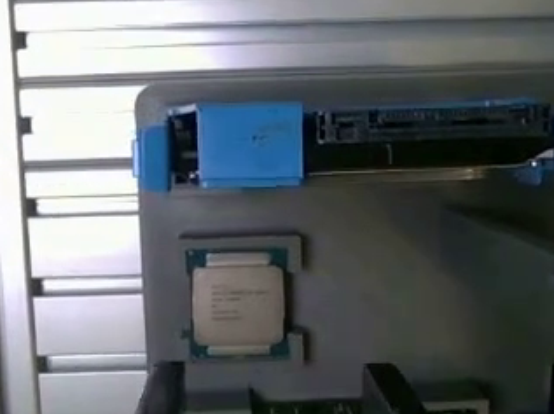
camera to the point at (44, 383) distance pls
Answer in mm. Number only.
330
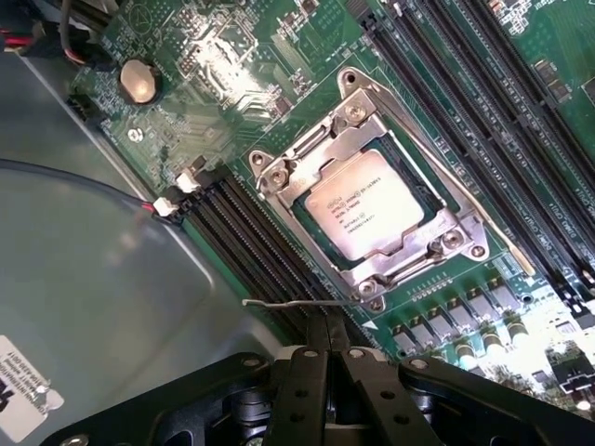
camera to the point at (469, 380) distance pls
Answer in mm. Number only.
94
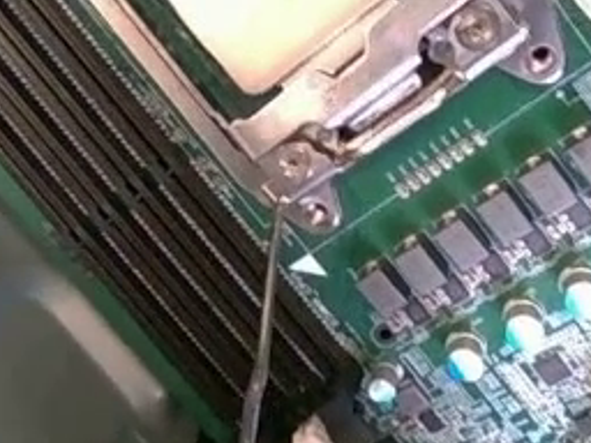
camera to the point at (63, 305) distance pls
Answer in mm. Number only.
226
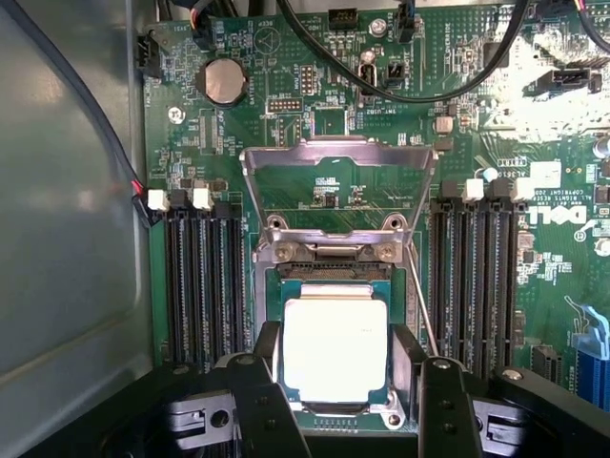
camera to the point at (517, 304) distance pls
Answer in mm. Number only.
174
